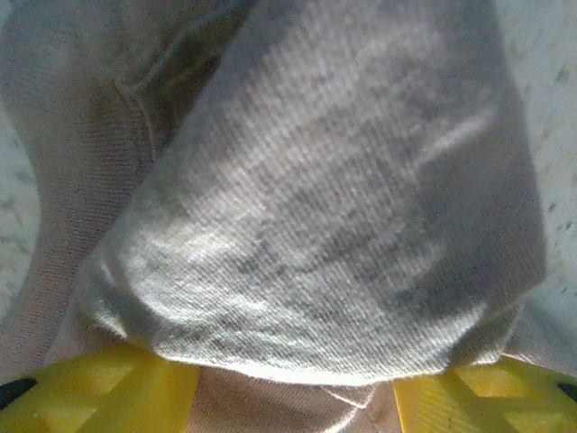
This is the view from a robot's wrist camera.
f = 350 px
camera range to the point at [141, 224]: 0.064 m
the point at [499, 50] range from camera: 0.063 m
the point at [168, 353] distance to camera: 0.071 m
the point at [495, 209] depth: 0.068 m
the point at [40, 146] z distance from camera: 0.068 m
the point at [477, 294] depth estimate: 0.067 m
